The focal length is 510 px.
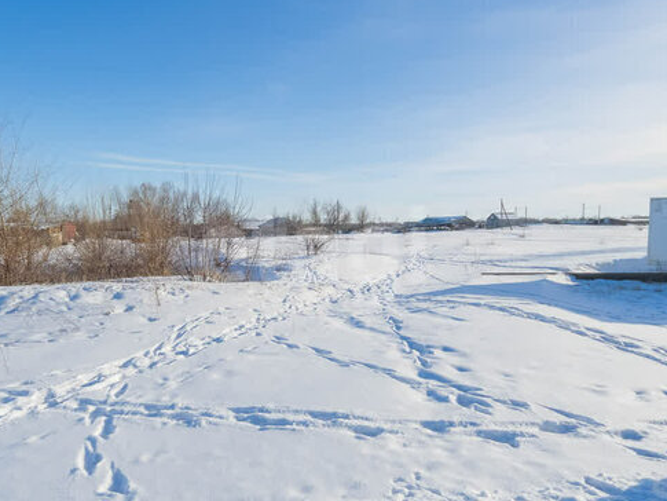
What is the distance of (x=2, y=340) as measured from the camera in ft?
22.9

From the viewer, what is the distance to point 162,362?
6.29 m

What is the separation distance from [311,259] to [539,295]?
34.4 ft

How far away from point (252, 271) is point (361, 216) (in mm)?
40684

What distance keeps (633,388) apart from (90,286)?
31.4 feet

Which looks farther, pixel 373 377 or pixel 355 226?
pixel 355 226

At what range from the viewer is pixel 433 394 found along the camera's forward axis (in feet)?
16.8

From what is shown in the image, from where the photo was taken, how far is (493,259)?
2239 centimetres

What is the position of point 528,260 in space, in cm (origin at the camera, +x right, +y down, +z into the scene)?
(801, 64, 2134)

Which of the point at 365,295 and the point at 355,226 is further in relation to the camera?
the point at 355,226

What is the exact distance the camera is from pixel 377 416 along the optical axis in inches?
177

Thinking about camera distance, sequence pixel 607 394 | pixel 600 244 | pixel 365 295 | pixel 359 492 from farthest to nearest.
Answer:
pixel 600 244, pixel 365 295, pixel 607 394, pixel 359 492

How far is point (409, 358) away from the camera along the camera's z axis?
6.53 m

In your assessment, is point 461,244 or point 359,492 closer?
point 359,492

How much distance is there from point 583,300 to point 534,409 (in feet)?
25.2

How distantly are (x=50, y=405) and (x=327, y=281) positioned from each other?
1104cm

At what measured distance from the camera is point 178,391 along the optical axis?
5.19 metres

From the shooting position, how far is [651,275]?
14.0m

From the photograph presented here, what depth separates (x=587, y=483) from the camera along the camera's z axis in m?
3.17

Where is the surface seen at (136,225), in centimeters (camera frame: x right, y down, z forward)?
(-563, -60, 1438)

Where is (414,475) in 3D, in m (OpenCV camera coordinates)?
(0.55, 1.56, 3.31)

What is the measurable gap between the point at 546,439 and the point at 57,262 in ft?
42.8

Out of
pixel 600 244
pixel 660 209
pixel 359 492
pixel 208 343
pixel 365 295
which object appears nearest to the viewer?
pixel 359 492
